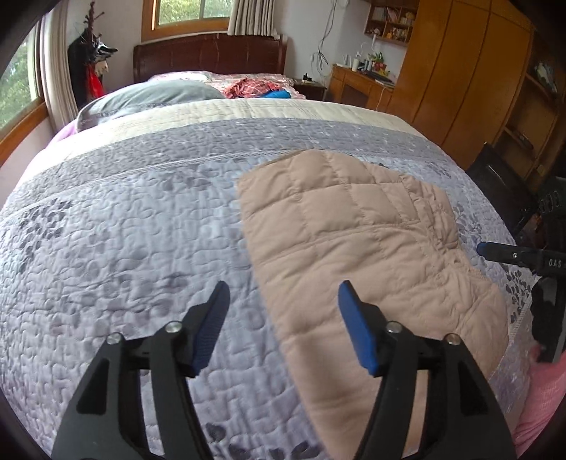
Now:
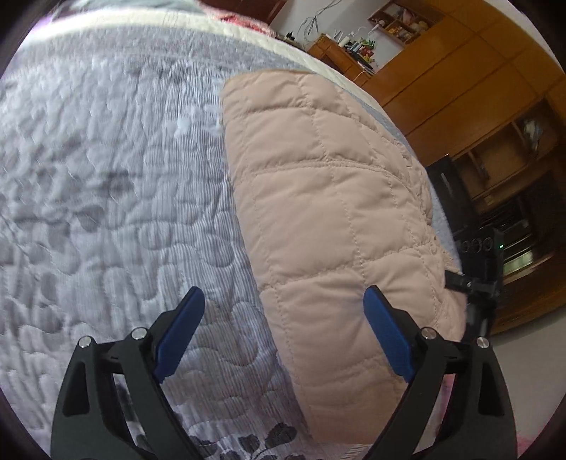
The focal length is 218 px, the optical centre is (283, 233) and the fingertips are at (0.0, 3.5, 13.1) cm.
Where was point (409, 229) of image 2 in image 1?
[398, 276]
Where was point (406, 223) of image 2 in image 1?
[395, 272]
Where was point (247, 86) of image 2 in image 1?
[250, 186]
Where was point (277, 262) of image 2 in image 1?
[281, 325]
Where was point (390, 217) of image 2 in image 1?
[375, 271]
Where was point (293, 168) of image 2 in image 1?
[287, 255]
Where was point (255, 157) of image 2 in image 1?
[260, 252]
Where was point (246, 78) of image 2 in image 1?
[249, 177]
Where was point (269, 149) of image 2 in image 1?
[268, 244]
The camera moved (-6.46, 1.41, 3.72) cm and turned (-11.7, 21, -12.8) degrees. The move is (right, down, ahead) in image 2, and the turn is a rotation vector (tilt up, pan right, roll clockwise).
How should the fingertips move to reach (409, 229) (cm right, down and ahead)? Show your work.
Match in image 1: (398, 276)
Lens distortion: large, but it mostly cancels out here
Corrected for the turn = (398, 276) rotated by (11.7, -21, 12.8) degrees = (302, 242)
Disparity in x = 302 − 409 = -107 px
Pixels from centre = 302 − 283 = 19 px
Depth = (focal length × move right − pixels from centre × move ahead) ÷ disparity = (218 × (-6.46) − 19 × 3.72) ÷ (-107) = (-1408.28 − 70.68) ÷ (-107) = -1478.96 ÷ (-107) = 13.8 cm
Right of the camera ≈ 9.0 cm
Down from the camera ≈ -0.3 cm
Offset = (right, down, depth) − fingertips = (9.0, -0.3, 13.8) − (0.0, 3.5, 13.1) = (9.0, -3.8, 0.7) cm
Is that point where the fingertips would close? no
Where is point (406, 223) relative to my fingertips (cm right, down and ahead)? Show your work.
Match in image 1: (395, 272)
Lens distortion: large, but it mostly cancels out here
Corrected for the turn = (395, 272) rotated by (11.7, -21, 12.8) degrees = (301, 238)
Disparity in x = 301 − 406 = -105 px
Pixels from centre = 301 − 283 = 18 px
Depth = (focal length × move right − pixels from centre × move ahead) ÷ disparity = (218 × (-6.46) − 18 × 3.72) ÷ (-105) = (-1408.28 − 66.96) ÷ (-105) = -1475.24 ÷ (-105) = 14.0 cm
Right of the camera ≈ 8.9 cm
Down from the camera ≈ -0.7 cm
Offset = (right, down, depth) − fingertips = (8.9, -0.7, 14.0) − (0.0, 3.5, 13.1) = (8.9, -4.2, 0.9) cm
Is that point where the fingertips would close? no
